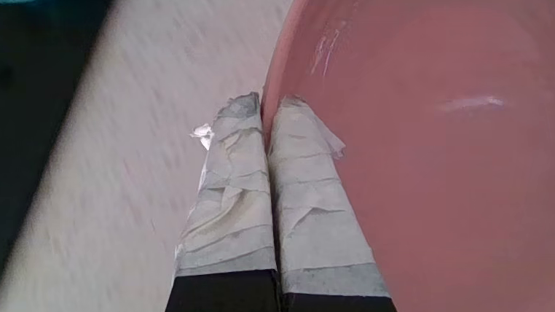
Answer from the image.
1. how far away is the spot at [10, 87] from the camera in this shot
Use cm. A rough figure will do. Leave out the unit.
22
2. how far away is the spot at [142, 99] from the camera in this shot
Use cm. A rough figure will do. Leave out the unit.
22
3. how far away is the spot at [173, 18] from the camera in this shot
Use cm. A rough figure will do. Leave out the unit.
22
